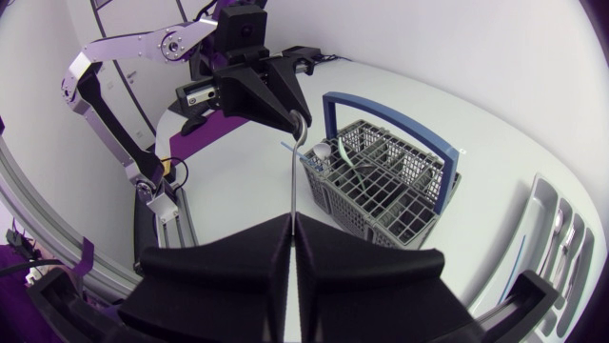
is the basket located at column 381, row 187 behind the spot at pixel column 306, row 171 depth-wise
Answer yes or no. no
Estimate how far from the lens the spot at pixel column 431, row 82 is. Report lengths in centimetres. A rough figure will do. about 66 cm
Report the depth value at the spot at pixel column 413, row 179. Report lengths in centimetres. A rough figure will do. about 27 cm
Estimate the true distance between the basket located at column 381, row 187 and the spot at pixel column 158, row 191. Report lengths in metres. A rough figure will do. about 0.45 m
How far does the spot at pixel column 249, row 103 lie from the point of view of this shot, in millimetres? about 212 mm
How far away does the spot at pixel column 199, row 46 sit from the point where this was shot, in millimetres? about 261 mm
